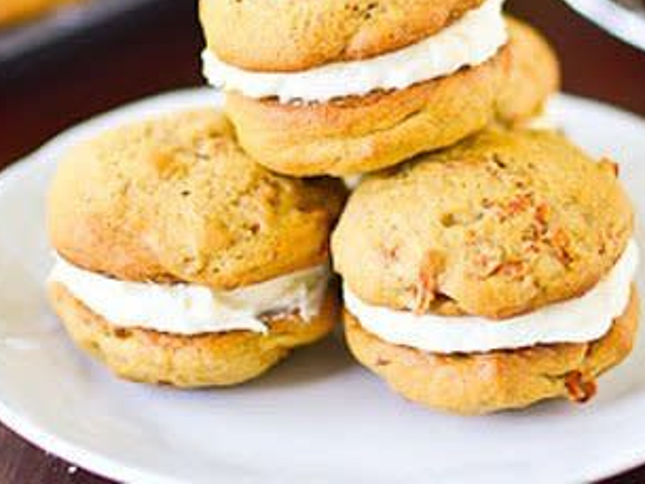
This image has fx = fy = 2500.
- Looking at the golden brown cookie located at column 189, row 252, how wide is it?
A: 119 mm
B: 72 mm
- B
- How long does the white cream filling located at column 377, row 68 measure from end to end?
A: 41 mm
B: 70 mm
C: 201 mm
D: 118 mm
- B
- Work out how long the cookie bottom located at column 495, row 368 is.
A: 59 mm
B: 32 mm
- A
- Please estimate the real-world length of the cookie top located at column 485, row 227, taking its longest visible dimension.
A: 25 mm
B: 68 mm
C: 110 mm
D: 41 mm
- B
